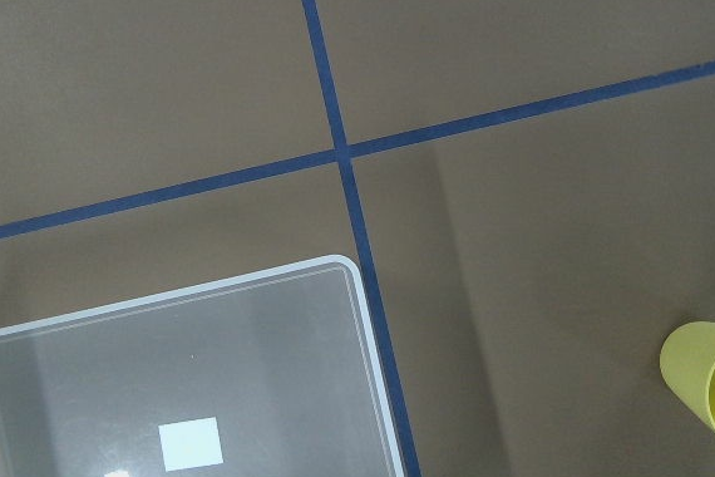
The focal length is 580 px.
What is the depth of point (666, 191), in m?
0.427
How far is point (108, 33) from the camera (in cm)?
46.5
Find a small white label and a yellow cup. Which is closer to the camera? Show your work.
Small white label: pixel (190, 443), depth ≈ 44.4 cm
Yellow cup: pixel (699, 357), depth ≈ 36.6 cm
Depths: 36.6 < 44.4
Closer: yellow cup
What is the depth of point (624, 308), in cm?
42.7
